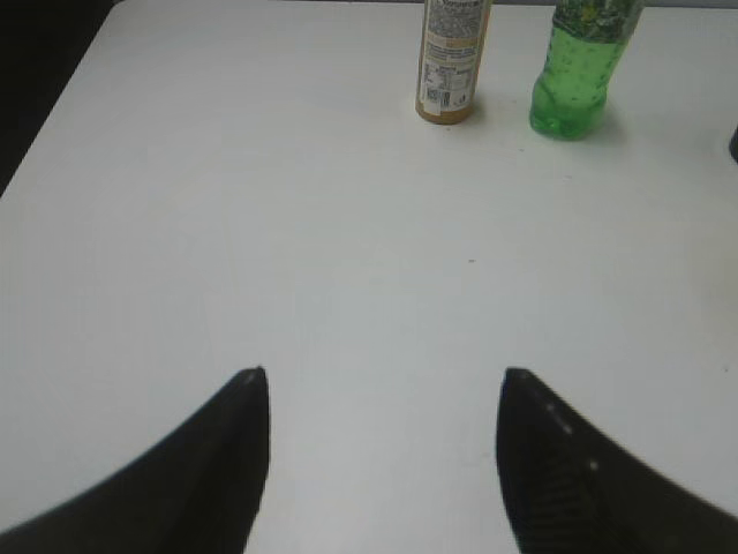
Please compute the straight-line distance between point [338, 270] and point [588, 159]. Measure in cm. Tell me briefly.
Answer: It comes to 24.2 centimeters.
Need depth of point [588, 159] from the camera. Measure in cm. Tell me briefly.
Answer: Its depth is about 48.9 centimeters.
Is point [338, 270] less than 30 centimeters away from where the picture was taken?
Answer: no
